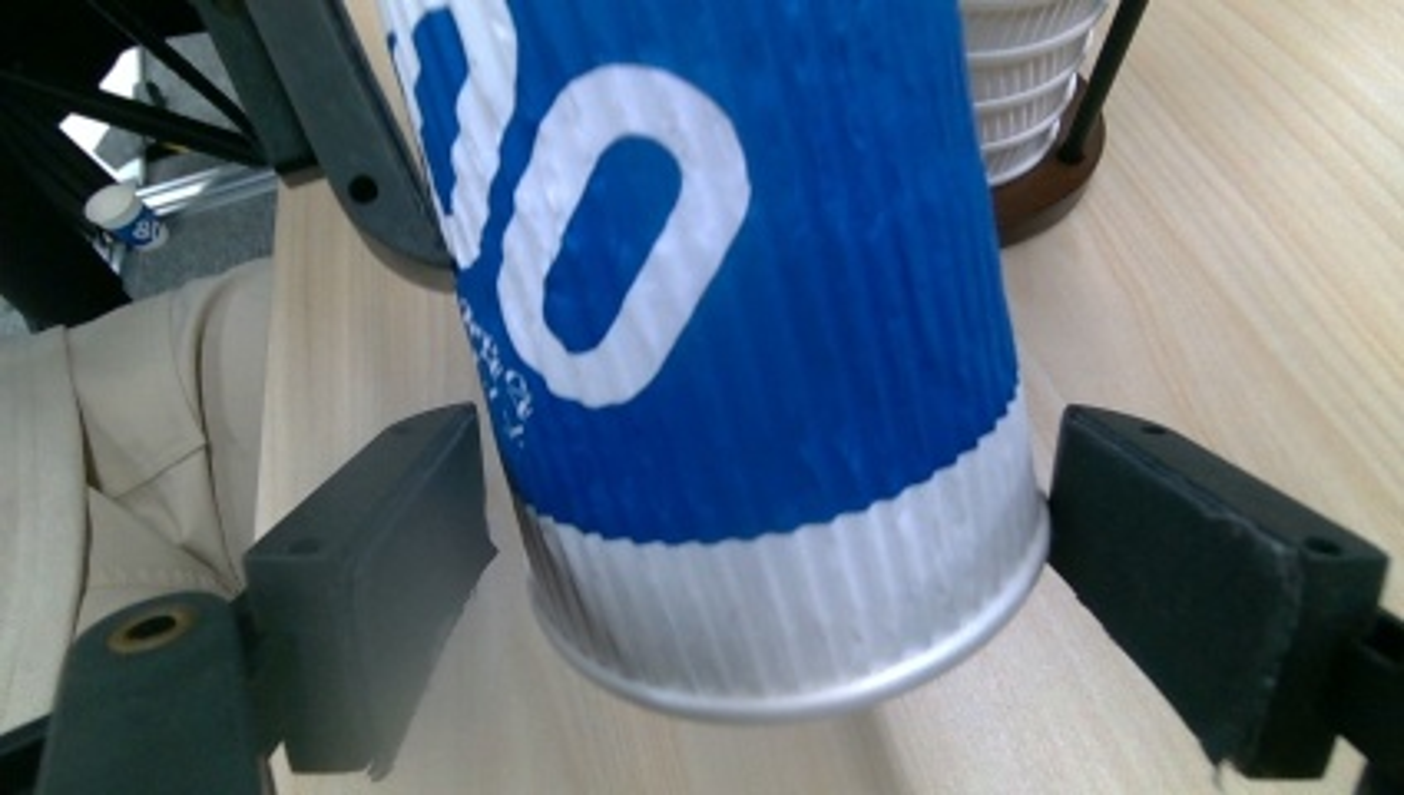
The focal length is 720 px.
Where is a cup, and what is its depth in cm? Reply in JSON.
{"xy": [703, 157], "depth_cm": 6.4}
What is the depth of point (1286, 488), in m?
0.180
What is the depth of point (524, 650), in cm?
18.1
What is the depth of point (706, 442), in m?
0.072
